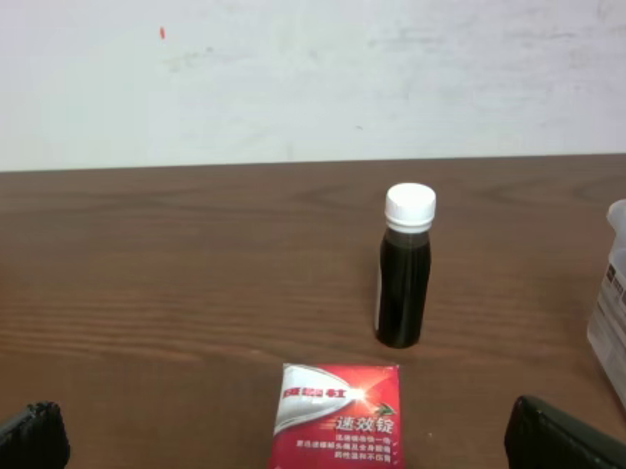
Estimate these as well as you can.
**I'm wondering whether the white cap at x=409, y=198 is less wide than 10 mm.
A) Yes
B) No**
B

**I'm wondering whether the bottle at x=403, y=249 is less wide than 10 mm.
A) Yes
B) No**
B

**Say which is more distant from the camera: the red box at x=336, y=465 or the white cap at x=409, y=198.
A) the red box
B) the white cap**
B

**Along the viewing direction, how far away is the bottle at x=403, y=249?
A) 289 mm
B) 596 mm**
A

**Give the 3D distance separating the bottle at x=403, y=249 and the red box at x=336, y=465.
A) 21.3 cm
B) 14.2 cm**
B

